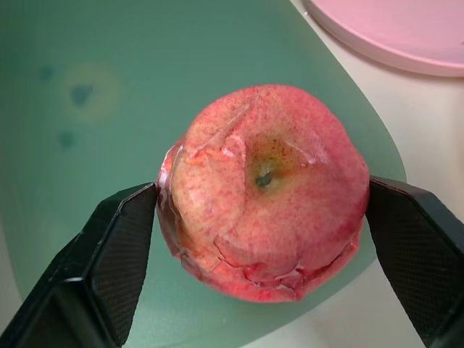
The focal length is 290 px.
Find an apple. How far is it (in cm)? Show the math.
Position in the image: (263, 183)
Edges: (189, 272), (339, 122)
Size in pixels = √((339 - 189)² + (272 - 122)²) = 212 px
Physical size ≈ 6.5 cm
Distance = focal length · physical size / size in pixels = 290 · 6.5 / 212 = 8.9 cm
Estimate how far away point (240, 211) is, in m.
0.077
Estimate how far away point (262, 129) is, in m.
0.084
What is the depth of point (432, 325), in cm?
6.5
